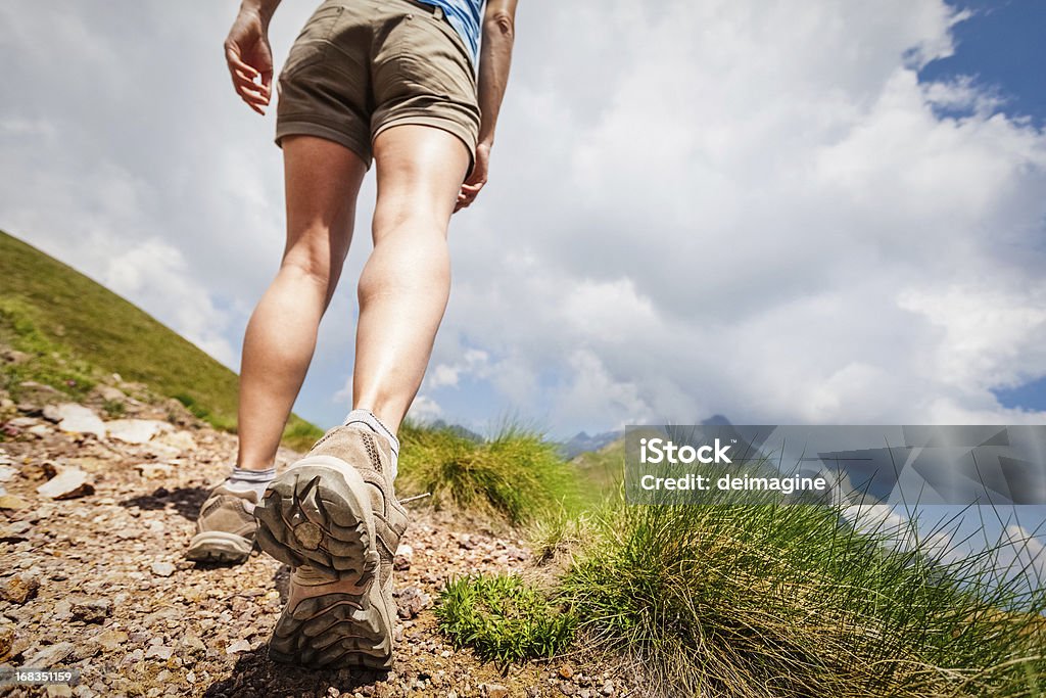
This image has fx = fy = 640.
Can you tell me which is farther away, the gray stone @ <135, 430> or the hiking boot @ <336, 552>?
It's the gray stone.
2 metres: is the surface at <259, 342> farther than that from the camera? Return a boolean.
false
